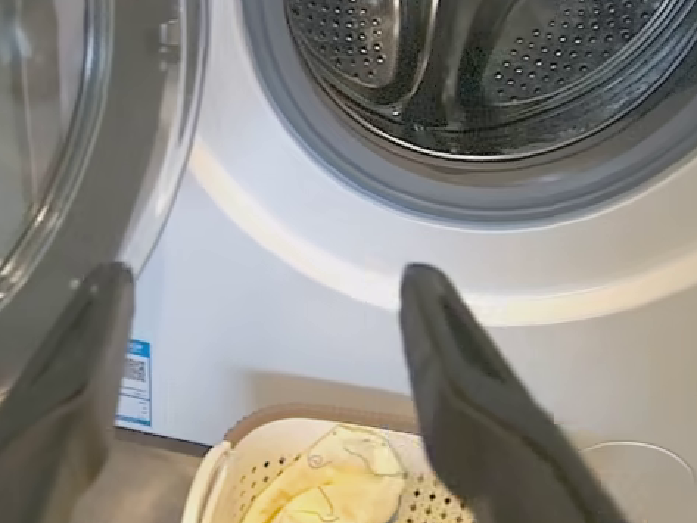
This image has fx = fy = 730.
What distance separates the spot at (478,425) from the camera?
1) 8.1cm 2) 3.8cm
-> 1)
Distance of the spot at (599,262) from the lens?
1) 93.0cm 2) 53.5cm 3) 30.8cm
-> 2)
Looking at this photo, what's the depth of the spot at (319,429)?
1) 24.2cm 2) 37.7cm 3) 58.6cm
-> 3)
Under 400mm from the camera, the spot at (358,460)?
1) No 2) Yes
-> 1)
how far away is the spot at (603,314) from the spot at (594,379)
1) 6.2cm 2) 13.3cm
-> 1)
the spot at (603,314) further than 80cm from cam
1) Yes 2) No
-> 2)
